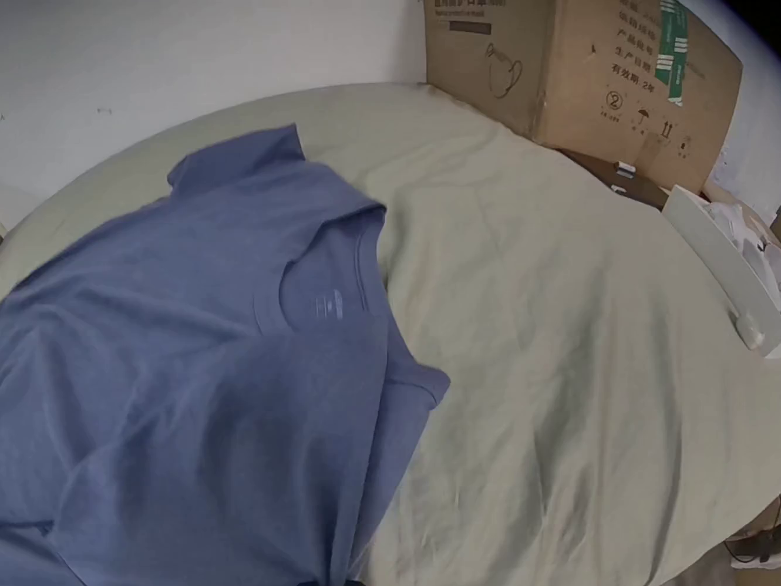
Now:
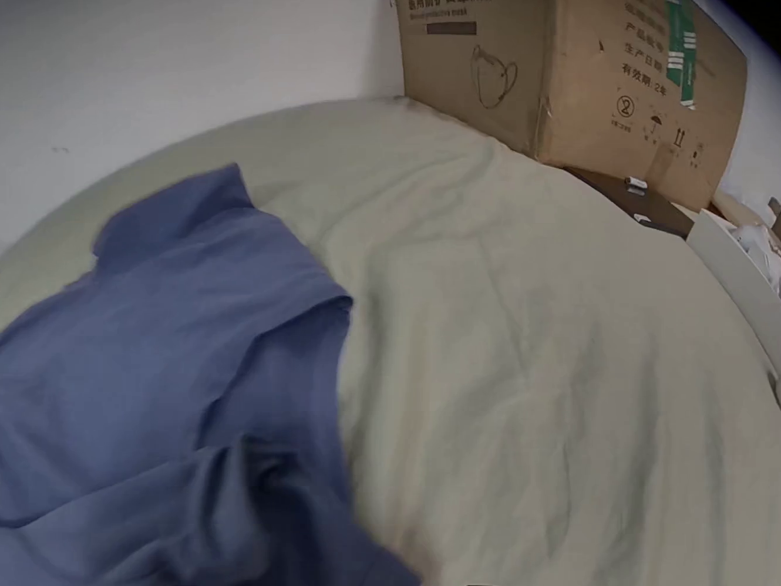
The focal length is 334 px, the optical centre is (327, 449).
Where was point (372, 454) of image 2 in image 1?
[398, 284]
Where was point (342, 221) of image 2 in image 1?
[375, 170]
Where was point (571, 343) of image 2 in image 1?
[535, 247]
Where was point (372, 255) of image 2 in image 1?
[397, 190]
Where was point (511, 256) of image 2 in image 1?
[497, 199]
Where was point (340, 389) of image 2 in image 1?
[377, 254]
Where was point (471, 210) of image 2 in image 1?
[471, 170]
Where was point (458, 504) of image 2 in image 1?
[454, 312]
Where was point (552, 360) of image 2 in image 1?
[519, 254]
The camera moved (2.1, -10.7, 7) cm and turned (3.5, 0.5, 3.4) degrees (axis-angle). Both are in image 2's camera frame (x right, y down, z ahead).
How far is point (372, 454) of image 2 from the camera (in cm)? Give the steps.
Same point in image 1: (398, 284)
Lens distortion: too large to triangulate
Estimated depth ≈ 14.8 cm
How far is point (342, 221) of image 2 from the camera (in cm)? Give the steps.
Same point in image 1: (375, 170)
Lens distortion: too large to triangulate
Estimated depth ≈ 22.8 cm
